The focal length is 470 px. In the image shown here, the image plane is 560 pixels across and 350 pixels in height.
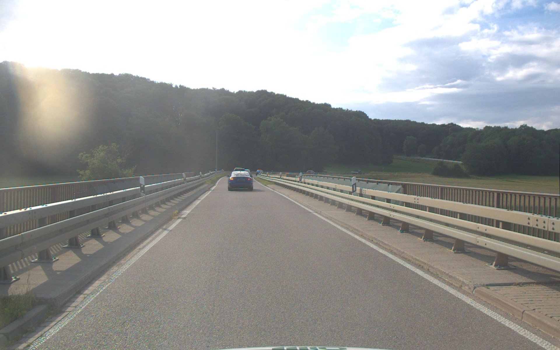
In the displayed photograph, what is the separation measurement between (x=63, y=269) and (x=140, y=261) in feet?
4.34

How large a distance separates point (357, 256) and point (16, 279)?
16.2ft

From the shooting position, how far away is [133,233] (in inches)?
390

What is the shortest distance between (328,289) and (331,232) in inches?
196

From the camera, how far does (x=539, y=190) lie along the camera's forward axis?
7.70 m

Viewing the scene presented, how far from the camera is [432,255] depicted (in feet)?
24.3

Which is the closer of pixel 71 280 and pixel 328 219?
pixel 71 280

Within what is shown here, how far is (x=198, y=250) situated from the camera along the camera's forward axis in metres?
8.46

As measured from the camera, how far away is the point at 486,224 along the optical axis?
6821 millimetres

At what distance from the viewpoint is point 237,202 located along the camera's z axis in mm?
20125

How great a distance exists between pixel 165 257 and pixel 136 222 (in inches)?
164

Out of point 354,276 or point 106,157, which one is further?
point 106,157

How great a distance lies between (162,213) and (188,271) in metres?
7.66

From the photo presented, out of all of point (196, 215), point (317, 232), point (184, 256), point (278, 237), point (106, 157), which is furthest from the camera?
point (106, 157)

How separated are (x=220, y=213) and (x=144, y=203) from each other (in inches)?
108

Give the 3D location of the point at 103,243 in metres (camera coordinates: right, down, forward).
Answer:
(-3.30, 1.24, 8.59)

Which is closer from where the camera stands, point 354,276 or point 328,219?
point 354,276

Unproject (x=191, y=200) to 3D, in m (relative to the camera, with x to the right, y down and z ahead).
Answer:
(-4.15, 1.21, 20.87)

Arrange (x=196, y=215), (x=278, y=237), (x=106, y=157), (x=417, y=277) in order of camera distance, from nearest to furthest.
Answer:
1. (x=417, y=277)
2. (x=278, y=237)
3. (x=196, y=215)
4. (x=106, y=157)

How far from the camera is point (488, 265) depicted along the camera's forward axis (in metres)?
6.55

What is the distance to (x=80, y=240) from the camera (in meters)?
8.59

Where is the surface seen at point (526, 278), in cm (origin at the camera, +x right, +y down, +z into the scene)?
(304, 127, 592)

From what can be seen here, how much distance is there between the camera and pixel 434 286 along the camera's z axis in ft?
19.5
